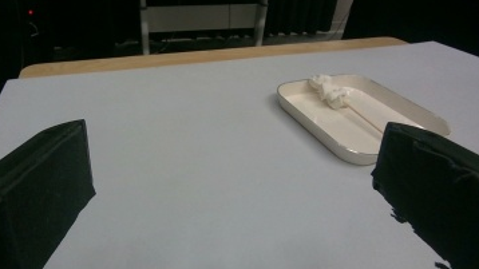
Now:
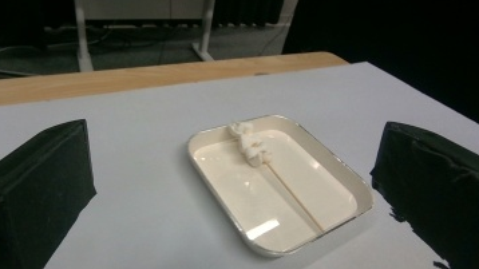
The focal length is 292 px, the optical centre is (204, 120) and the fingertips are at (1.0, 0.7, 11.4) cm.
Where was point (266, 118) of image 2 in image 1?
[340, 77]
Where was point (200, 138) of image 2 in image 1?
[286, 88]
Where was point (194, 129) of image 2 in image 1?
[278, 83]
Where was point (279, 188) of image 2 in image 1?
[360, 123]
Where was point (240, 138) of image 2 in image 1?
[321, 87]
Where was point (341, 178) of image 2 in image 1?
[416, 118]
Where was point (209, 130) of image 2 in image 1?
[292, 83]
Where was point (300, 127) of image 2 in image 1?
[372, 82]
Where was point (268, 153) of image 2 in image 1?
[347, 97]
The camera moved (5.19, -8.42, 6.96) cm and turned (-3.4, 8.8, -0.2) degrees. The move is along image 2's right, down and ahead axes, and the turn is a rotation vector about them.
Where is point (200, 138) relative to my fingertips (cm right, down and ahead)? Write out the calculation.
In image 1: (286, 88)
Lens distortion: small
Corrected for the turn = (286, 88) rotated by (3.4, -8.8, 0.2) degrees = (240, 72)
Shift in y = 72 − 138 = -66 px
Pixels from centre = 72 − 120 = -48 px
Depth = (focal length × move down − pixels from centre × move ahead) / shift = (292 × (-8.42) − (-48) × 6.96) / (-66) = (-2458.64 − (-334.08)) / (-66) = -2124.56 / (-66) = 32.2 cm
Right of the camera = (x − centre x) × depth / focal length = (200 − 204) × 32.2 / 292 = -0.4 cm
Down from the camera = (y − centre y) × depth / focal length = (138 − 120) × 32.2 / 292 = 2.0 cm
Offset = (right, down, depth) − fingertips = (-0.4, 2.0, 32.2) − (1.0, 0.7, 11.4) = (-1.4, 1.3, 20.8) cm
Would closing now pinch that exact spot? no
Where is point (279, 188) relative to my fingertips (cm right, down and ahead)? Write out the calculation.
In image 1: (360, 123)
Lens distortion: small
Corrected for the turn = (360, 123) rotated by (3.4, -8.8, 0.2) degrees = (306, 106)
Shift in y = 106 − 188 = -82 px
Pixels from centre = 106 − 120 = -14 px
Depth = (focal length × move down − pixels from centre × move ahead) / shift = (292 × (-8.42) − (-14) × 6.96) / (-82) = (-2458.64 − (-97.44)) / (-82) = -2361.2 / (-82) = 28.8 cm
Right of the camera = (x − centre x) × depth / focal length = (279 − 204) × 28.8 / 292 = 7.4 cm
Down from the camera = (y − centre y) × depth / focal length = (188 − 120) × 28.8 / 292 = 6.7 cm
Offset = (right, down, depth) − fingertips = (7.4, 6.7, 28.8) − (1.0, 0.7, 11.4) = (6.4, 6.0, 17.4) cm
Would closing now pinch that exact spot? no
